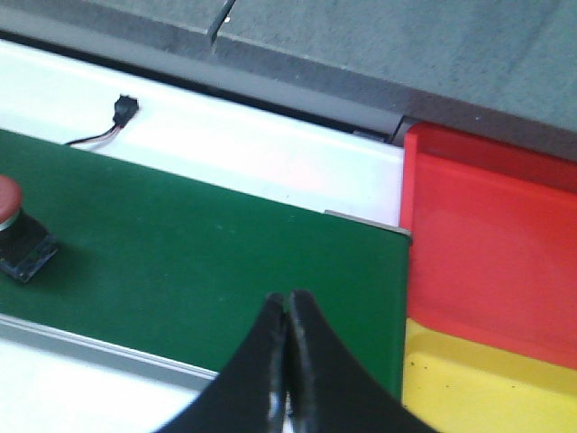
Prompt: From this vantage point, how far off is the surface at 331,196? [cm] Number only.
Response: 47.5

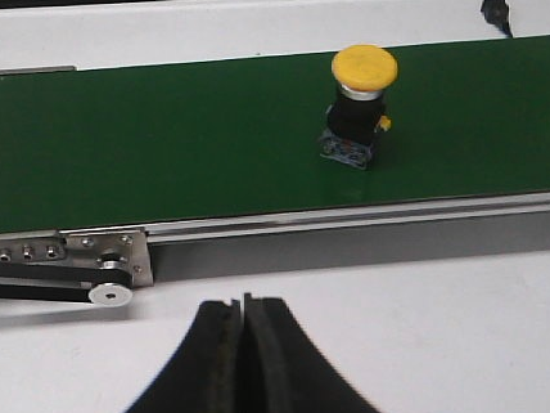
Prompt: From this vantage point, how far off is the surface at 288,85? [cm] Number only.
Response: 46.5

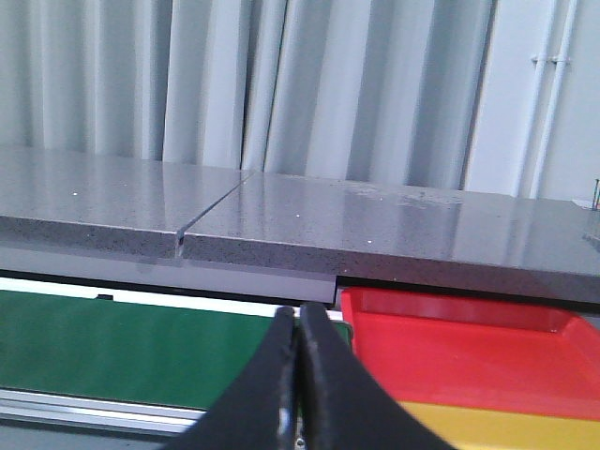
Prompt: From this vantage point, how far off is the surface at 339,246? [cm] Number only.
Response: 64.9

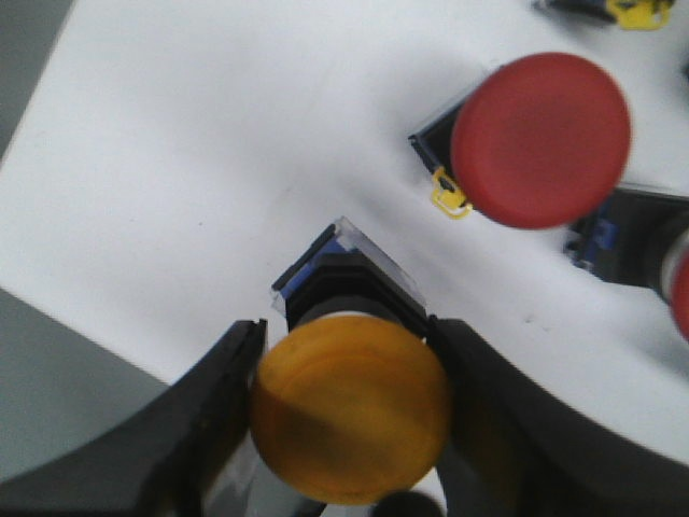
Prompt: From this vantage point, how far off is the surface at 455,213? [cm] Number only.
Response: 16.2

